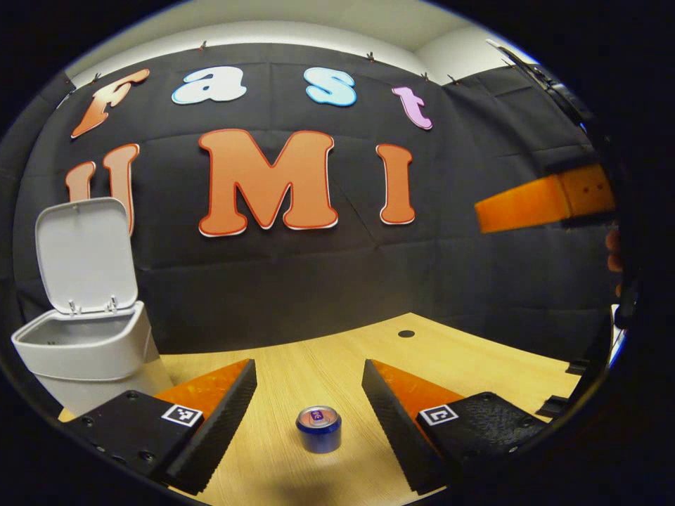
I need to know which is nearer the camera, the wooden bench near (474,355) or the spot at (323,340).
The wooden bench near (474,355) sits closer.

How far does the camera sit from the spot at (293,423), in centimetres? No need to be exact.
Somewhere near 33 centimetres.

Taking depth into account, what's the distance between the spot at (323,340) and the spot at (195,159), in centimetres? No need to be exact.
Best guess: 76 centimetres.

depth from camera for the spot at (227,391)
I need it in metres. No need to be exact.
Looks like 0.09 metres.

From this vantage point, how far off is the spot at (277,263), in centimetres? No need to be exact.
I'd estimate 61 centimetres.

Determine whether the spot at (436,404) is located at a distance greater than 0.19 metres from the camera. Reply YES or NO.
NO

